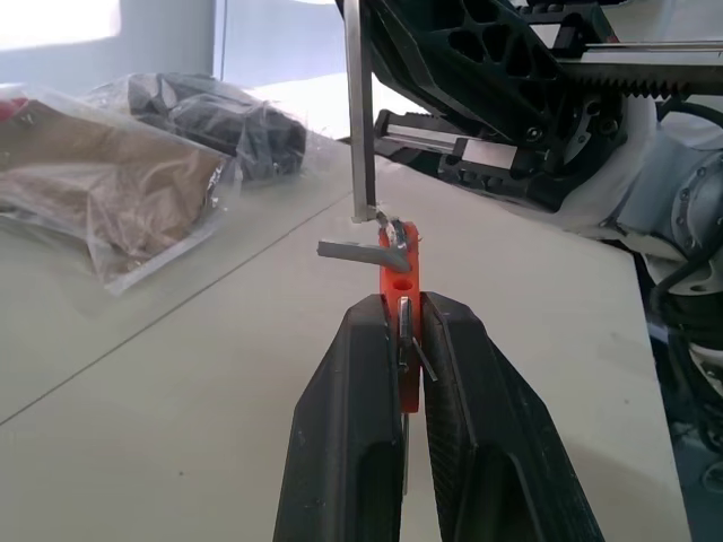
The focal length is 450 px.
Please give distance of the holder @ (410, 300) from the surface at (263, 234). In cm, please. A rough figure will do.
about 38cm
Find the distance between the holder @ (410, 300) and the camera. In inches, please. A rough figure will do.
about 4in
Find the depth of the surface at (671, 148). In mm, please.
about 185mm
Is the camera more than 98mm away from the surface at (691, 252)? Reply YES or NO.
YES
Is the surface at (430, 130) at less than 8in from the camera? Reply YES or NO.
YES
